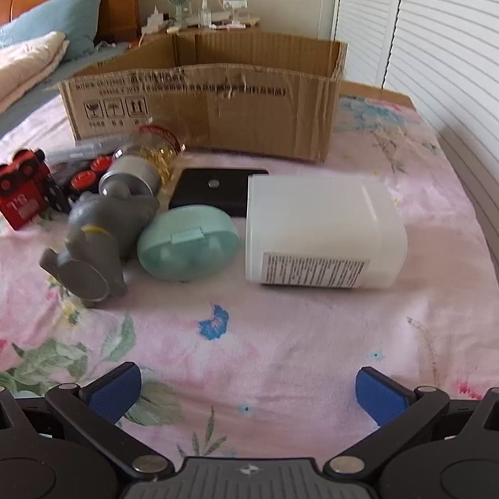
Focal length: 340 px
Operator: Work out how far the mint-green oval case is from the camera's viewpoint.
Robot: 17.7 cm
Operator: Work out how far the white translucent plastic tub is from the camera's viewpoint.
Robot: 16.0 cm
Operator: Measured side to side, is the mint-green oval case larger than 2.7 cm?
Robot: yes
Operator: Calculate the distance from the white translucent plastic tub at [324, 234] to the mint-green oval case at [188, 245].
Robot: 7.2 cm
